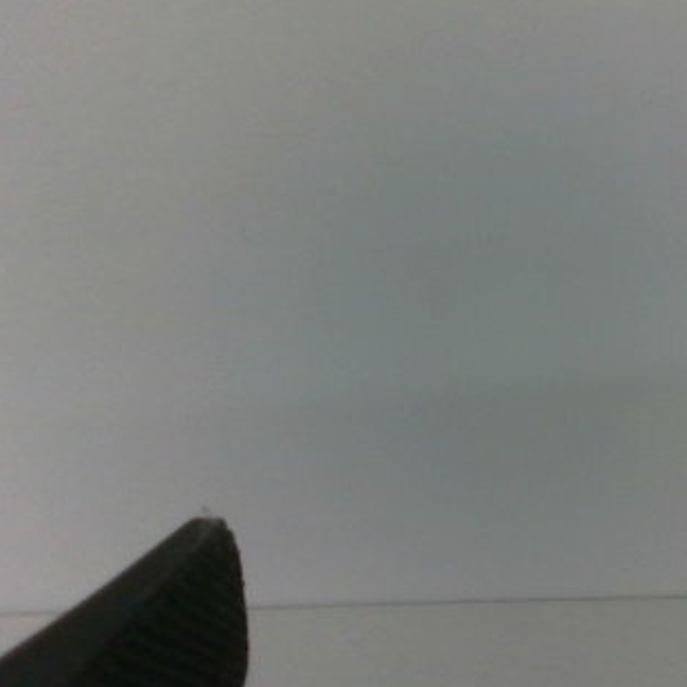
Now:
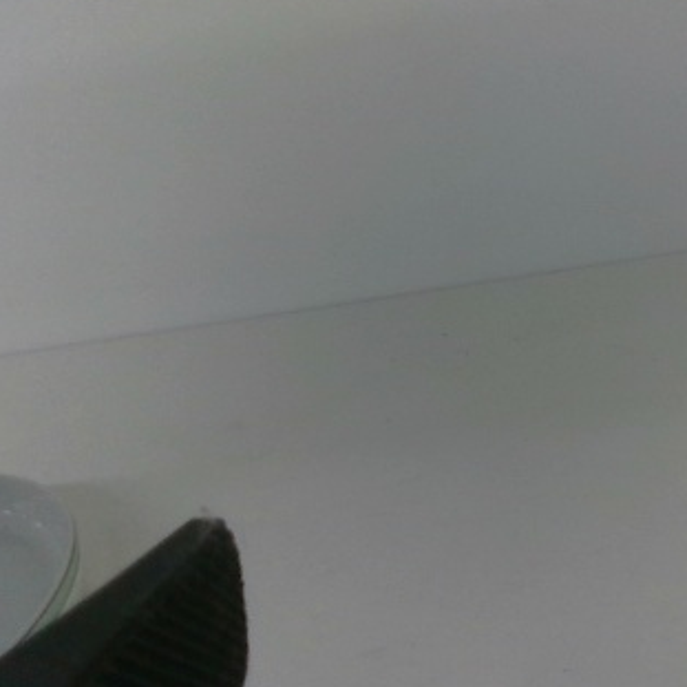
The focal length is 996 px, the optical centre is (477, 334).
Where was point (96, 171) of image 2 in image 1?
[388, 481]
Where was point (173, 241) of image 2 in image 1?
[453, 541]
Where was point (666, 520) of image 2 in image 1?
out of view
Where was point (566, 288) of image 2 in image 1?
out of view
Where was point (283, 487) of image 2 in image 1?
out of view
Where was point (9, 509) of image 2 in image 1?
out of view
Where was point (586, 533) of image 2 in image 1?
out of view
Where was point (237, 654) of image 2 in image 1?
on the gripper
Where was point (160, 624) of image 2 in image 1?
on the gripper
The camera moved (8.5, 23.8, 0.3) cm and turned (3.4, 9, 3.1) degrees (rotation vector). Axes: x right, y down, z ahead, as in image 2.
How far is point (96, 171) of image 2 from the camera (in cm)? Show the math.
Same point in image 1: (388, 481)
Lens distortion: small
Without the rotation = (388, 481) rotated by (-3.4, -9, -3.1) degrees = (235, 556)
Shift in y = 556 - 171 = 385 px
Pixels from centre = 556 - 334 = 222 px
Depth = (focal length * move down - pixels from centre * move ahead) / shift = (996 * 23.8 - 222 * 0.3) / 385 = (23704.8 - 66.6) / 385 = 23638.2 / 385 = 61.4 cm
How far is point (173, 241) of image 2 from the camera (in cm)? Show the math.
Same point in image 1: (453, 541)
Lens distortion: small
Without the rotation = (453, 541) rotated by (-3.4, -9, -3.1) degrees = (306, 613)
Shift in y = 613 - 241 = 372 px
Pixels from centre = 613 - 334 = 279 px
Depth = (focal length * move down - pixels from centre * move ahead) / shift = (996 * 23.8 - 279 * 0.3) / 372 = (23704.8 - 83.7) / 372 = 23621.1 / 372 = 63.5 cm
